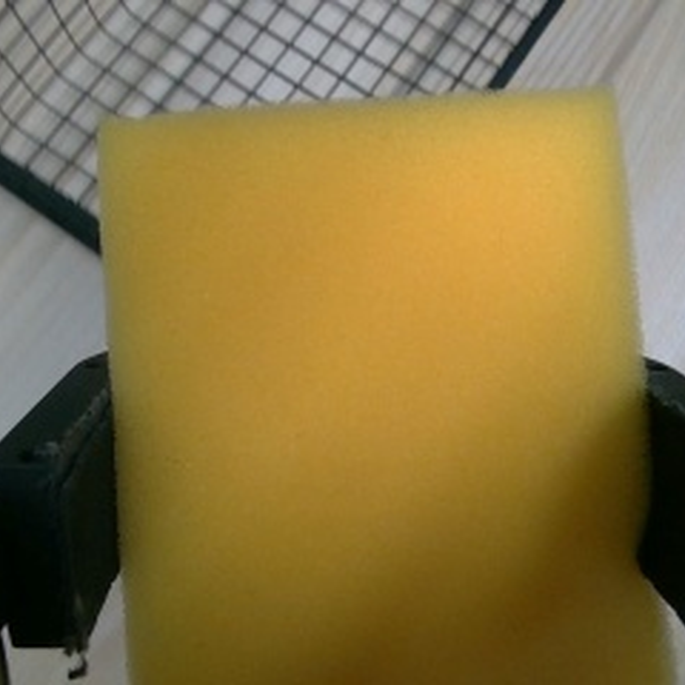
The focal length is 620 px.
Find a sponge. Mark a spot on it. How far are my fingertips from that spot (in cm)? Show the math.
Where the fingertips would meet: pixel (364, 383), depth ≈ 11.4 cm
Sponge: pixel (375, 363), depth ≈ 7.9 cm
Forward = object depth - fingertip depth = 7.9 - 11.4 = -3.5 cm
Right of the fingertips ≈ -0.2 cm
Down from the fingertips ≈ -0.5 cm
Total distance = sqrt(forward^2 + right^2 + down^2) = sqrt((-3.5)^2 + (-0.2)^2 + (-0.5)^2) = 3.5 cm
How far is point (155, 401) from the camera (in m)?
0.079
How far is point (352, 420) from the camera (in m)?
0.078
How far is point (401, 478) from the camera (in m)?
0.079
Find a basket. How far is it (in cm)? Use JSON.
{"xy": [9, 72], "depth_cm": 24.3}
